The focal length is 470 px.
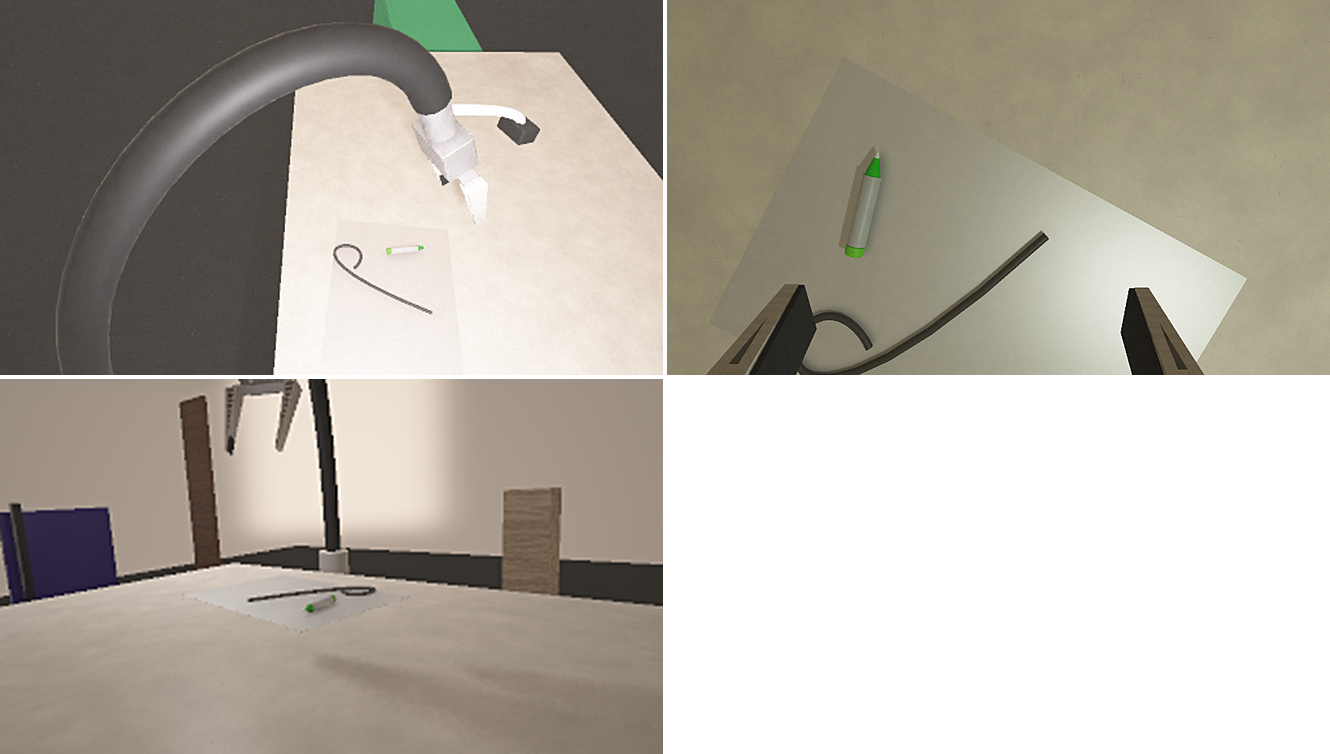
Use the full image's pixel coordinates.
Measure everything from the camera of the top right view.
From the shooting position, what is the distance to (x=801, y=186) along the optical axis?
394 millimetres

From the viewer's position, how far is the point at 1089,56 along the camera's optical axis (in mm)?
386

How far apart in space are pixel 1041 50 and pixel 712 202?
12.02 inches

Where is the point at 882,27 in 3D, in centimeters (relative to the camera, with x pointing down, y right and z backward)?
(-13.1, -9.5, -38.2)

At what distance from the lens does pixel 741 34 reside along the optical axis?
38.2 cm

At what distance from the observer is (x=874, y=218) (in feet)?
1.30

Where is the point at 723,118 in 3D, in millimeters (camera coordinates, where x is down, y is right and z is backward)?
(-58, -229, -389)

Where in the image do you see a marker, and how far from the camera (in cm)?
(864, 209), 38.1 cm

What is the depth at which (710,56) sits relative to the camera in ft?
1.26

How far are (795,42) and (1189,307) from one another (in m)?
0.40

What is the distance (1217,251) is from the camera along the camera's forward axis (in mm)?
402

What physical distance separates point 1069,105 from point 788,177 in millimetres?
245

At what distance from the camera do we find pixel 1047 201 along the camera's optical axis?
0.40m

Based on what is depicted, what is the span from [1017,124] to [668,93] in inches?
11.43

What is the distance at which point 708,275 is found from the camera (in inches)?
15.80
